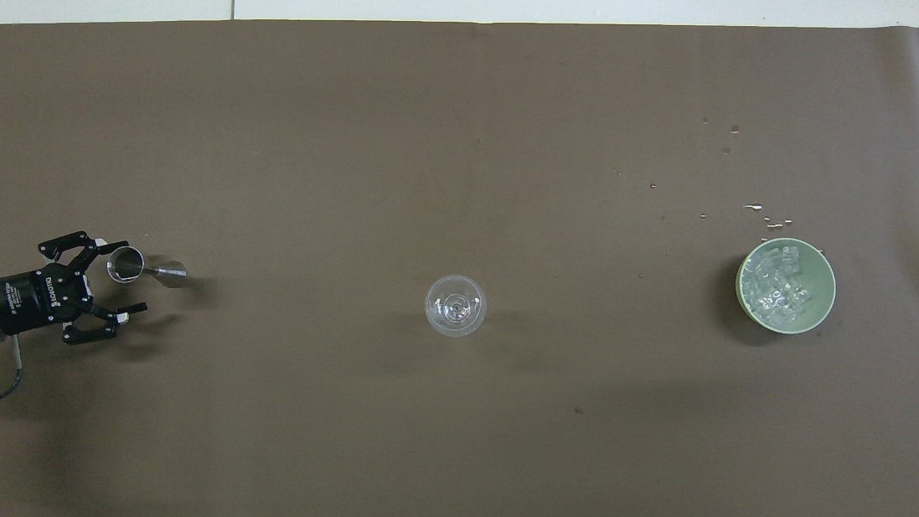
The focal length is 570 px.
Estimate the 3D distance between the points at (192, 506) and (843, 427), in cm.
94.5
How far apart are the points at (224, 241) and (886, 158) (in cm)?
101.4
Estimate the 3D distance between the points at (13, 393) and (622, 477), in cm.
89.5
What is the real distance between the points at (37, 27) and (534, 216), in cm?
85.0
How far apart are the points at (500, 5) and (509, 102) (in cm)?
16.3
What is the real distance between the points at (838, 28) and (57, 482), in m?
1.354
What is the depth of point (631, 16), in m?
0.905
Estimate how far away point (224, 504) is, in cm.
81.1
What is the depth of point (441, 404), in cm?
83.8
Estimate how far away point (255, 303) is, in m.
0.849
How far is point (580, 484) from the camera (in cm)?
81.8
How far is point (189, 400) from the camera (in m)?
0.831
